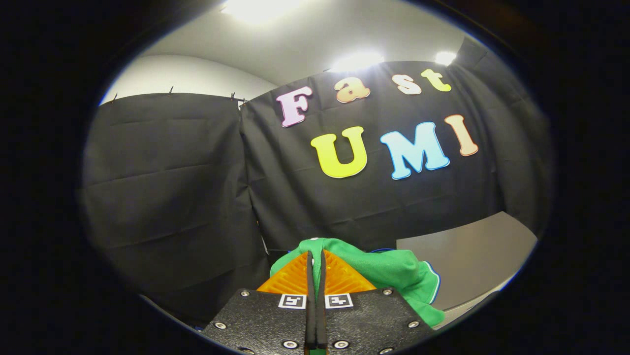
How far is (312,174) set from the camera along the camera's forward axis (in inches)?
37.83

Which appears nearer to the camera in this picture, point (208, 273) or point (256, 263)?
point (208, 273)

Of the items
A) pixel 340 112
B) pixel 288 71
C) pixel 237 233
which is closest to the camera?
pixel 237 233

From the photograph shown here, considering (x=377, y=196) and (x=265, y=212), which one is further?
(x=265, y=212)

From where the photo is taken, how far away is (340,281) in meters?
0.088

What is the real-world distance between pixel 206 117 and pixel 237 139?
1.064 feet

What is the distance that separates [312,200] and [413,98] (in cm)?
98.1

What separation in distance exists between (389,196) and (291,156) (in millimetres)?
648

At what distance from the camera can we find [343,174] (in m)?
0.925

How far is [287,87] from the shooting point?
1.028m

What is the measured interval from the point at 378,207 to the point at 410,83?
972 mm

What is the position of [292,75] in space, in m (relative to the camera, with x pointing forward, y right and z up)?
(2.108, -0.461, 2.110)

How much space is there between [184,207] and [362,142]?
1.085m

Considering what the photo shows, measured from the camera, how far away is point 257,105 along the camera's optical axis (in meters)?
1.068

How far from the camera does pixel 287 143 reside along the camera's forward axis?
0.997m

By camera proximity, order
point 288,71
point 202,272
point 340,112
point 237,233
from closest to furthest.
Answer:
1. point 202,272
2. point 237,233
3. point 340,112
4. point 288,71

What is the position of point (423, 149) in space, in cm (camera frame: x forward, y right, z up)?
(74.8, 58.2, 22.0)

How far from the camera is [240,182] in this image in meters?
0.947

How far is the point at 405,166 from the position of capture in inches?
31.76

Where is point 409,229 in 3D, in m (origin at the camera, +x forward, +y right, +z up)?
(0.793, 0.521, -0.298)

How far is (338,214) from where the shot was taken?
914 millimetres

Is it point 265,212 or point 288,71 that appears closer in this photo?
point 265,212

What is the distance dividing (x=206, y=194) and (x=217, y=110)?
74.8cm
